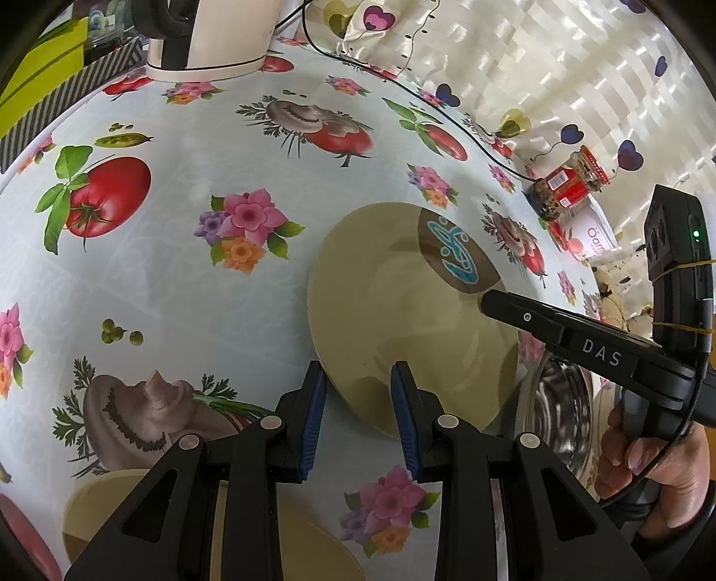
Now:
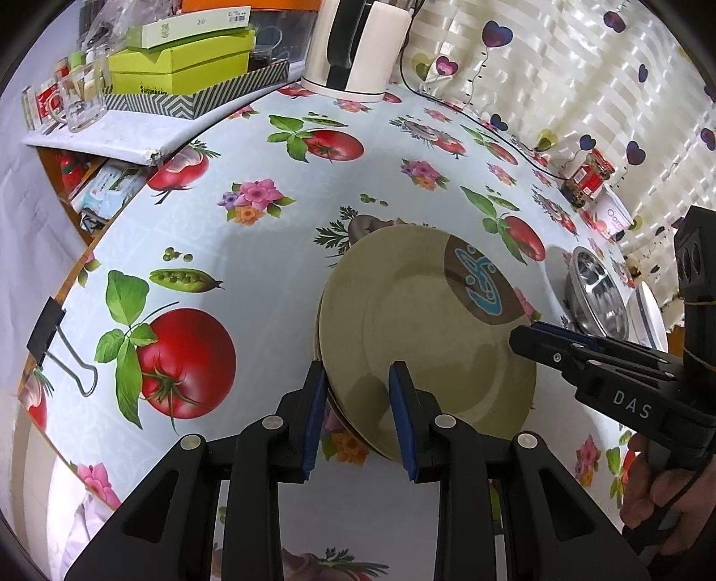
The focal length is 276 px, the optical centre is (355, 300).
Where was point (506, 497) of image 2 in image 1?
on the gripper
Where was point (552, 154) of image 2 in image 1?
[519, 143]
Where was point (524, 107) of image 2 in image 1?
[487, 77]
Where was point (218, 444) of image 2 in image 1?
on the gripper
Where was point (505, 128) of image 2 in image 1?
[455, 103]
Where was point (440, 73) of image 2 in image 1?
[368, 27]
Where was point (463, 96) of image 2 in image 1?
[397, 59]
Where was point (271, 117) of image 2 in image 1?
[62, 153]
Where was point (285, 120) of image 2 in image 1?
[74, 155]
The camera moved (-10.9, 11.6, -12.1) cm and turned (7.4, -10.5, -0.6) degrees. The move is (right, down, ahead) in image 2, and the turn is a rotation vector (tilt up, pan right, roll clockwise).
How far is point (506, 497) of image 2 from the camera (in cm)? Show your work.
Same point in image 1: it moves with the camera, so can't triangulate
Depth ≈ 5.5 cm
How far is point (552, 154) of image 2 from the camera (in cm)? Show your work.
Same point in image 1: (519, 143)
Lens distortion: too large to triangulate
Depth ≈ 46.2 cm
